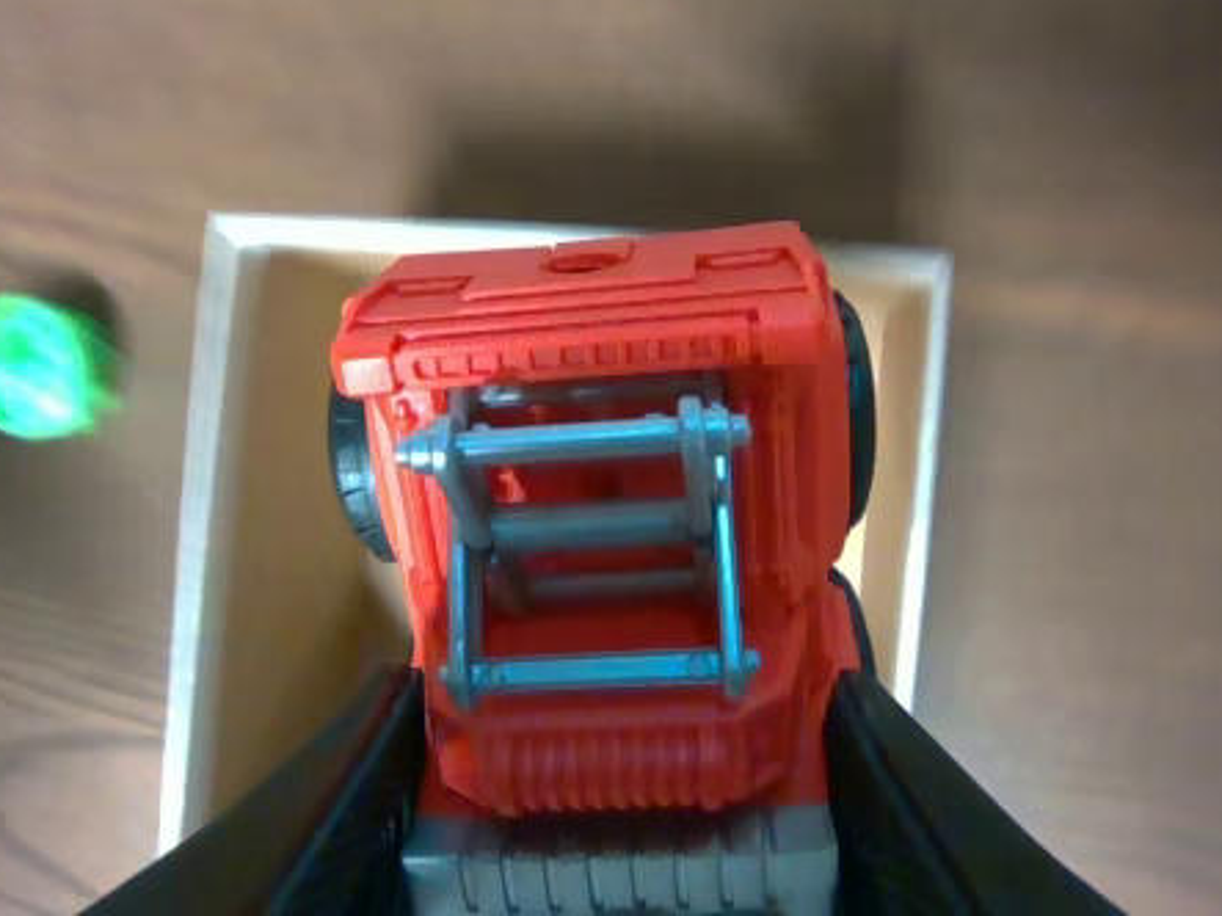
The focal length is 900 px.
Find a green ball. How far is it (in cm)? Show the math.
Position in the image: (31, 354)
Endpoints: (33, 299), (33, 440)
Apparent size = 440 − 299 = 141 px
Real size ≈ 5.3 cm
Depth = focal length × real size / apparent size = 900 × 5.3 / 141 = 33.8 cm
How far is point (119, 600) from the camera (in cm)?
35.4
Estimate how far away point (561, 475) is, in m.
0.087
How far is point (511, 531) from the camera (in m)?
0.084
